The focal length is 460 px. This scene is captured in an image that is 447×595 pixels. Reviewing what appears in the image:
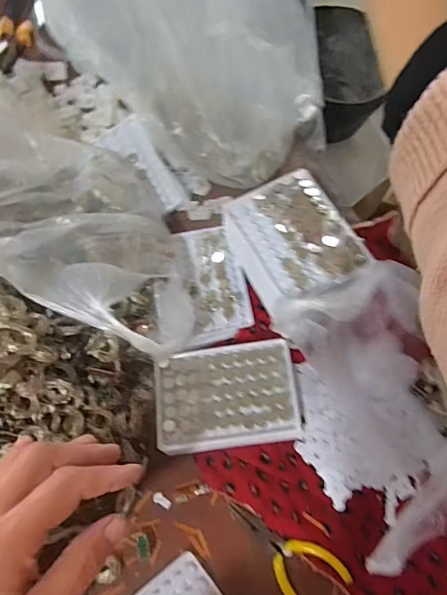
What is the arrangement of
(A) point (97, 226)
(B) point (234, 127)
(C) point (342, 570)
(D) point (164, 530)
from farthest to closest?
(B) point (234, 127) → (A) point (97, 226) → (D) point (164, 530) → (C) point (342, 570)

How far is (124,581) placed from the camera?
0.381 m

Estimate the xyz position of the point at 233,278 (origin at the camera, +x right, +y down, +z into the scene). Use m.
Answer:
(0.012, -0.017, 0.501)

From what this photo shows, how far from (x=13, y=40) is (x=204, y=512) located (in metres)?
0.691

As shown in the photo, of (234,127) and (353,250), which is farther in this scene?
(234,127)

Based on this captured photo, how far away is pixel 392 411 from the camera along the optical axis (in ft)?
1.379

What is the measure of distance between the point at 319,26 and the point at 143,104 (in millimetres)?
191

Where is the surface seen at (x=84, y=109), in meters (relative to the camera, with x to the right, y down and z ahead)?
(-0.174, -0.234, 0.655)

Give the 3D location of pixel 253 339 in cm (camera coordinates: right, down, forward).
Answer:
(3.2, 4.5, 46.5)

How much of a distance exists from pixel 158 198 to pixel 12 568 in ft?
1.405

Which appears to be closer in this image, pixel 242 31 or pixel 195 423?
pixel 195 423

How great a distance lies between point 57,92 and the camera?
68.1 cm

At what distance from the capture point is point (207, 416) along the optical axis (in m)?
0.417

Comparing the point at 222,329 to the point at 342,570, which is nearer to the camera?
the point at 342,570

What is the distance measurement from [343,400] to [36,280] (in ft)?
0.965

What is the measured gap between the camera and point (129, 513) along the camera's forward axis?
1.337ft

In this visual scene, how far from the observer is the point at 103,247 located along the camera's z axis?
0.462 m

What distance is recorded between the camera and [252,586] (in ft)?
1.203

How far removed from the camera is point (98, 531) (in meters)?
0.245

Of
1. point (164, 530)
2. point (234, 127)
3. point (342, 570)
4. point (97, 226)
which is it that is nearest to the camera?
point (342, 570)

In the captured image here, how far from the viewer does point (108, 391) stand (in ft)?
1.416

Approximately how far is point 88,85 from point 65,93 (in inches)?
1.27

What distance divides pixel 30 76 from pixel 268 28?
0.391 meters
